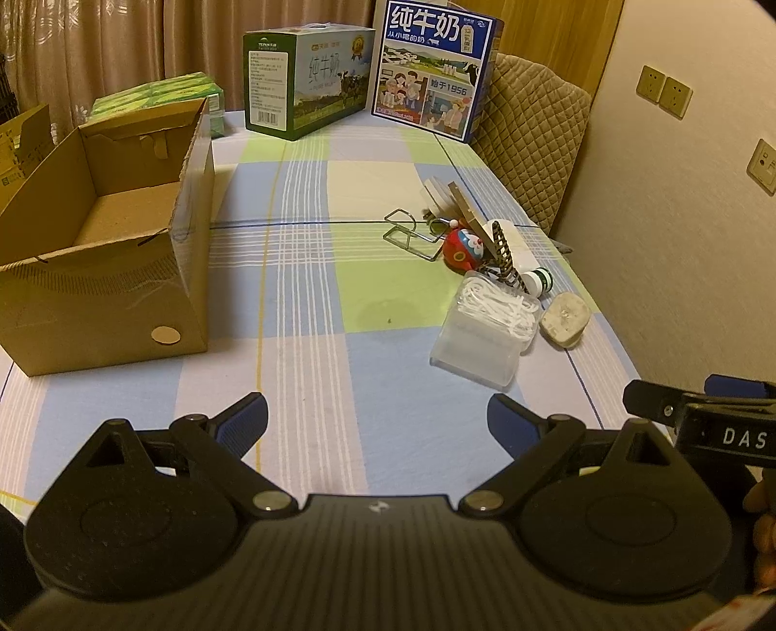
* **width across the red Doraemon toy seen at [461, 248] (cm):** 4.5
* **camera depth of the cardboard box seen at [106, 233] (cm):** 37.5
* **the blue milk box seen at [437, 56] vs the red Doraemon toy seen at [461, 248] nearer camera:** red Doraemon toy
